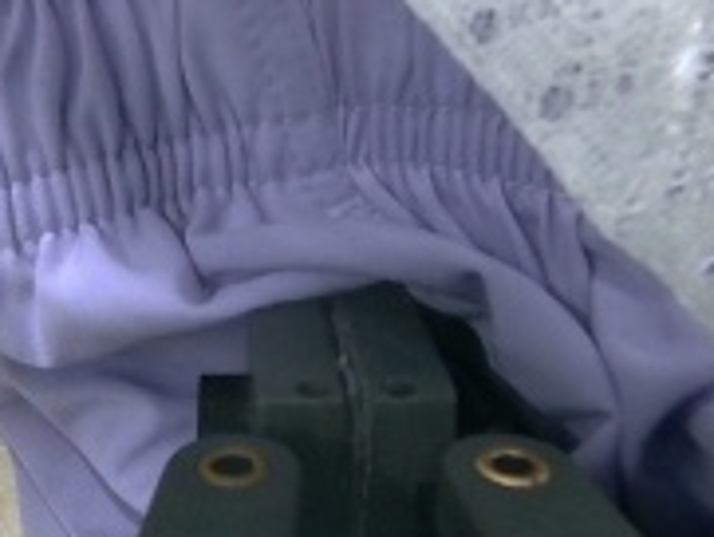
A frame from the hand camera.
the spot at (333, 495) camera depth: 8.0 centimeters
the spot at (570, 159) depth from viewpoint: 8.7 centimeters
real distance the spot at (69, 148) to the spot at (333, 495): 4.8 centimeters
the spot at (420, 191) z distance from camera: 9.4 centimeters
